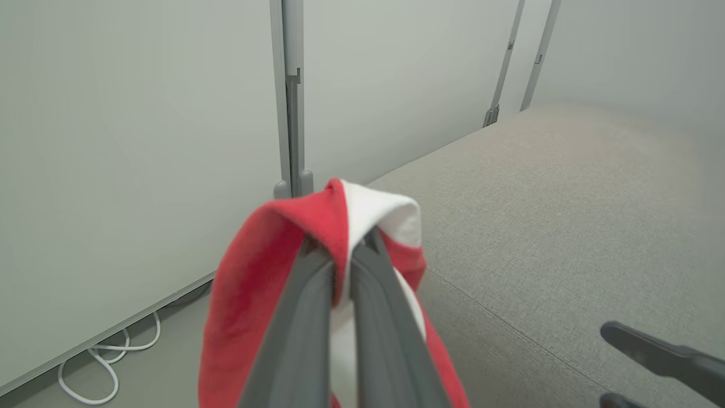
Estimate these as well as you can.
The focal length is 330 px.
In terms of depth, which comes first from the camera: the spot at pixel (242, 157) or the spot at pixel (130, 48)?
The spot at pixel (130, 48)
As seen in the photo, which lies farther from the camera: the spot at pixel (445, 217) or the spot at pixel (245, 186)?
The spot at pixel (245, 186)
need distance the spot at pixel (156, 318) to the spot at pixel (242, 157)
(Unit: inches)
16.3 inches
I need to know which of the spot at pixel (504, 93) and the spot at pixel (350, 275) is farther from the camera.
The spot at pixel (504, 93)
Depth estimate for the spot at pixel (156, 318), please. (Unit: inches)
28.9 inches
